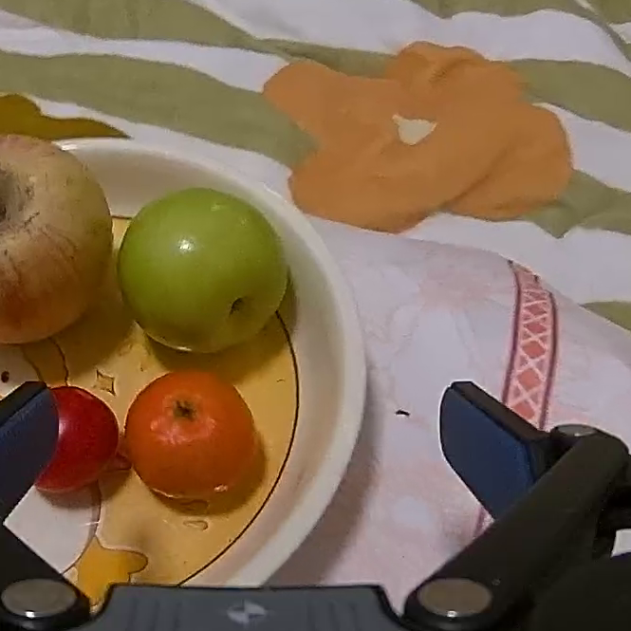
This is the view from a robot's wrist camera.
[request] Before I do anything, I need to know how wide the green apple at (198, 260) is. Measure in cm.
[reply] roughly 5.3 centimeters
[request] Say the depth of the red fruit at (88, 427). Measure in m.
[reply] roughly 0.198 meters
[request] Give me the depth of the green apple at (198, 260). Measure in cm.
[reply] roughly 21.5 centimeters
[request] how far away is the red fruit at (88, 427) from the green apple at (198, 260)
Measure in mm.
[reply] roughly 60 millimeters
